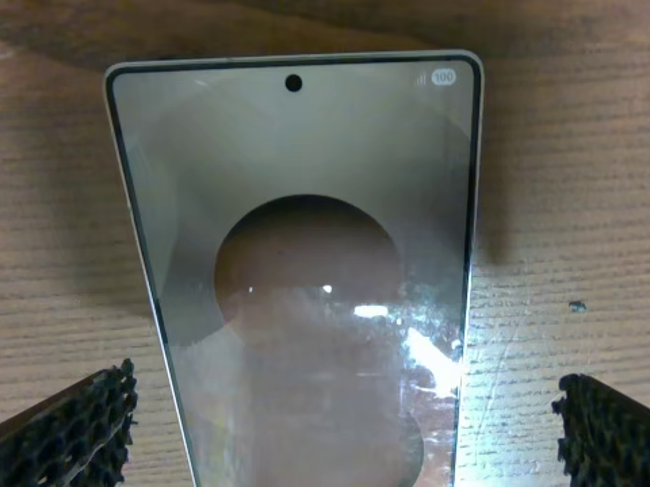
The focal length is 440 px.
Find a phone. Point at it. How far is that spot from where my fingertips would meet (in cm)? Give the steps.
Where the fingertips would meet: at (352, 399), depth ≈ 9.5 cm
Phone: at (301, 156), depth ≈ 9.6 cm
Forward = object depth − fingertip depth = 9.6 − 9.5 = 0.1 cm
Right of the fingertips ≈ -1.1 cm
Down from the fingertips ≈ -5.3 cm
Straight-line distance = √(forward² + right² + down²) = √(0.1² + (-1.1)² + (-5.3)²) = 5.4 cm
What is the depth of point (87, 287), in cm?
11.3
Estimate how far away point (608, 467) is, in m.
0.082
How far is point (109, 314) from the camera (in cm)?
11.6
